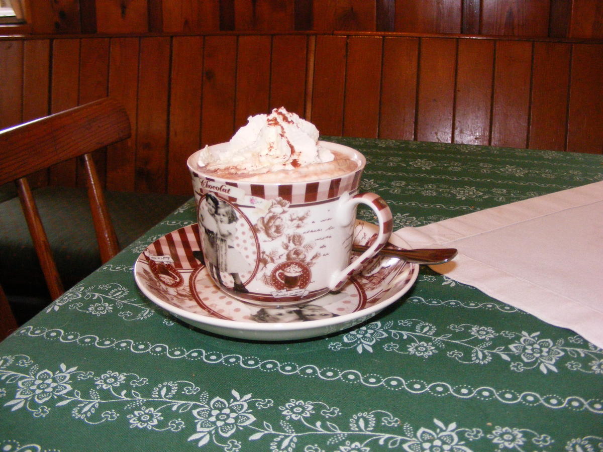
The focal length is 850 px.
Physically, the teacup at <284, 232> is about 11 cm in length.
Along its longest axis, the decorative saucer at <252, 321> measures 15 cm.
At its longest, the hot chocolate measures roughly 9 cm.
